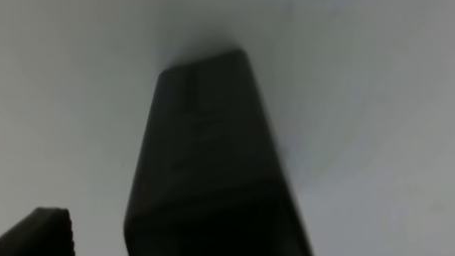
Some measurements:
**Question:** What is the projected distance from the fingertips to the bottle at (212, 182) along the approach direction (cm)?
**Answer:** 0.8

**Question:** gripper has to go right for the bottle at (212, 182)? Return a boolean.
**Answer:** false

